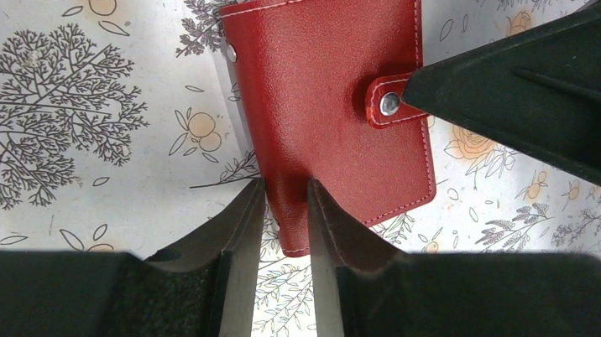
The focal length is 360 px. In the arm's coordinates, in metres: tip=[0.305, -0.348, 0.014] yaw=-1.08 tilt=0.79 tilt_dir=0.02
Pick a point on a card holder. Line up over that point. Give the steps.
Card holder: pixel (311, 77)
Spot straight below the gripper: (286, 185)
Offset right in the image ≈ 0.007 m
Offset up in the image ≈ 0.044 m
Image right, in the arm's axes = (cos(yaw), sin(yaw)) = (cos(-1.08), sin(-1.08)) = (0.471, -0.882)
Image up, in the arm's axes = (-sin(yaw), cos(yaw)) = (0.882, 0.471)
Move = offset right * image right + offset up * image up = 0.007 * (0.471, -0.882) + 0.044 * (0.882, 0.471) = (0.042, 0.015) m
Goal = tip + move = (0.305, -0.348) + (0.042, 0.015) = (0.347, -0.333) m
Distance to move = sqrt(0.042^2 + 0.015^2) = 0.045 m
Lined up before the move (within 0.02 m)? 0.045 >= 0.02, so no
